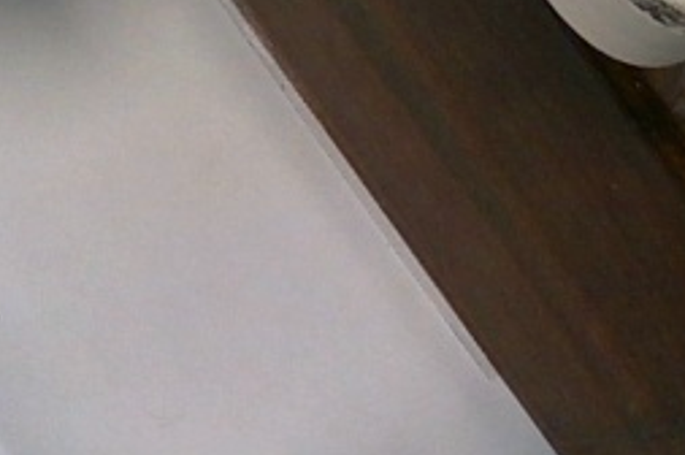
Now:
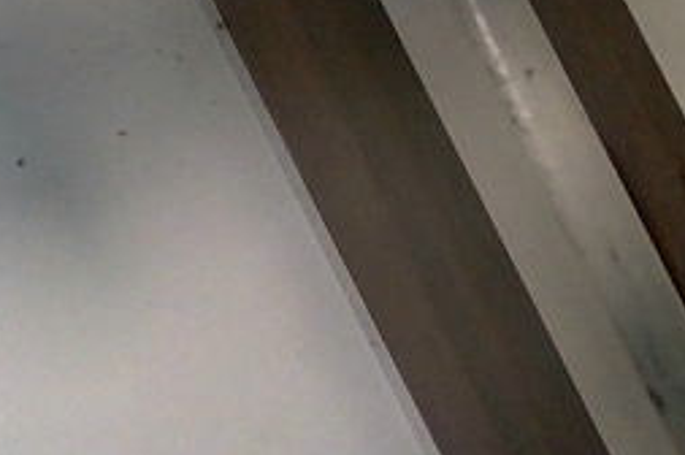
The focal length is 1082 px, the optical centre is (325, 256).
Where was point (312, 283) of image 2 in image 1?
[225, 41]
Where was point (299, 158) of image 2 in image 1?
out of view
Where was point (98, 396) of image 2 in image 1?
[60, 145]
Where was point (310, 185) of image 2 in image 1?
out of view
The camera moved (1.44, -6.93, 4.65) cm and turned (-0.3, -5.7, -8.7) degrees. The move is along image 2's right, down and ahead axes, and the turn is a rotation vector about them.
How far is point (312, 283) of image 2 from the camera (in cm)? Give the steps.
Match in image 1: (225, 41)
Lens distortion: small
Corrected for the turn = (225, 41) rotated by (0.3, 5.7, 8.7) degrees = (366, 31)
Shift in y = 31 - 283 = -252 px
Pixels from centre = 31 - 256 = -225 px
Depth = (focal length * move down - pixels from centre * move ahead) / shift = (1082 * (-6.93) - (-225) * 4.65) / (-252) = (-7498.26 - (-1046.25)) / (-252) = -6452.01 / (-252) = 25.6 cm
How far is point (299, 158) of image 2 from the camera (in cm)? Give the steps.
Match in image 1: out of view, so can't triangulate
Depth by eye: about 25.2 cm
